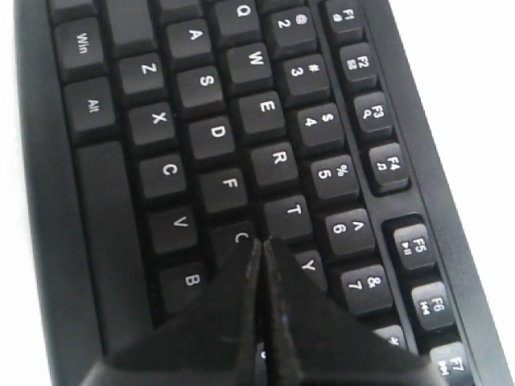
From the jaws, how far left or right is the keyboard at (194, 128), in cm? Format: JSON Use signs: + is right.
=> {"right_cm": -2.3}
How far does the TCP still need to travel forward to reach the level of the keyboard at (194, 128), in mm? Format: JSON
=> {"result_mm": 33}
